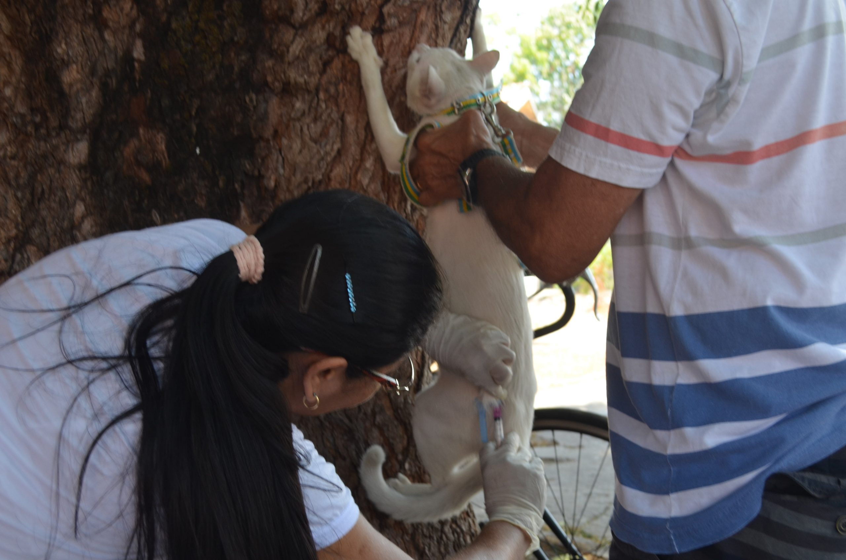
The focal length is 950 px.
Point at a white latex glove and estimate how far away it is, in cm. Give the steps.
Location: (514, 486)
Edges: (502, 441), (535, 550)
Span in the image = √((535 - 502)² + (550 - 441)²) = 114 px
True span ≈ 11.8 cm
Distance from the camera = focal length · true span / span in the image = 950 · 11.8 / 114 = 98.3 cm
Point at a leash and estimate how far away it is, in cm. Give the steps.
Location: (458, 109)
Edges: (403, 185), (501, 90)
Span in the image = √((501 - 403)² + (185 - 90)²) = 136 px
True span ≈ 16.0 cm
Distance from the camera = focal length · true span / span in the image = 950 · 16.0 / 136 = 111.8 cm
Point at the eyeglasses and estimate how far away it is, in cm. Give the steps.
Location: (392, 380)
Edges: (356, 366), (414, 382)
Span in the image = √((414 - 356)² + (382 - 366)²) = 60 px
True span ≈ 5.3 cm
Distance from the camera = focal length · true span / span in the image = 950 · 5.3 / 60 = 83.9 cm
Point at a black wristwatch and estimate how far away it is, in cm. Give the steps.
Location: (471, 172)
Edges: (464, 199), (485, 148)
Span in the image = √((485 - 464)² + (199 - 148)²) = 55 px
True span ≈ 5.7 cm
Distance from the camera = focal length · true span / span in the image = 950 · 5.7 / 55 = 98.5 cm
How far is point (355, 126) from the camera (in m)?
1.14
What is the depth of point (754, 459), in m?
0.78
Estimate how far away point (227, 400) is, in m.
0.76
